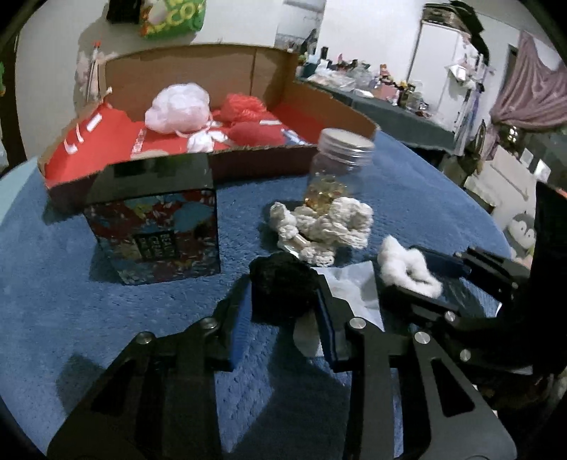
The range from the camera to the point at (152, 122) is 23 cm.
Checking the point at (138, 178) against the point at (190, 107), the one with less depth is the point at (138, 178).
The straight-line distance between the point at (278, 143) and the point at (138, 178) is 18 cm.
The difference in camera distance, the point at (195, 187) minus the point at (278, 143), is -15 cm.
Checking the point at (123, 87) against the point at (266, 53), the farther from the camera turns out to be the point at (266, 53).
